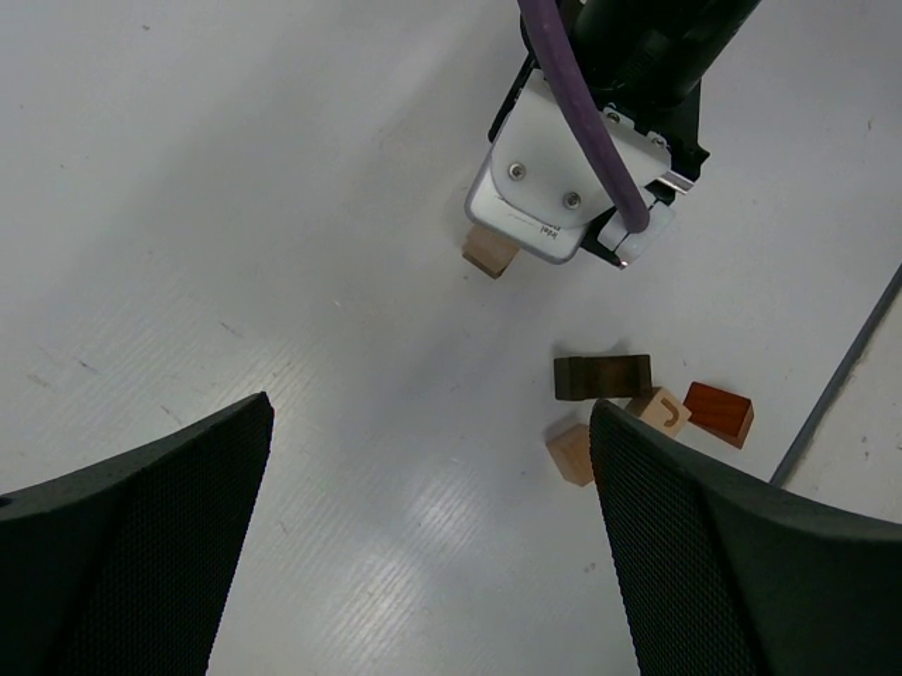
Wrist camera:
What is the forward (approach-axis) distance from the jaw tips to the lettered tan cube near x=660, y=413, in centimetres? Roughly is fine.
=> 12 centimetres from the fingertips.
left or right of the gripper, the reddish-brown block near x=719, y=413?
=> Should be right.
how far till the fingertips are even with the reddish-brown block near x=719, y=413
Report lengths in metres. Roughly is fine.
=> Close to 0.13 metres.
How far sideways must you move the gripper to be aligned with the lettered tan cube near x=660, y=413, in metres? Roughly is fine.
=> Estimate: 0.15 metres to the right.
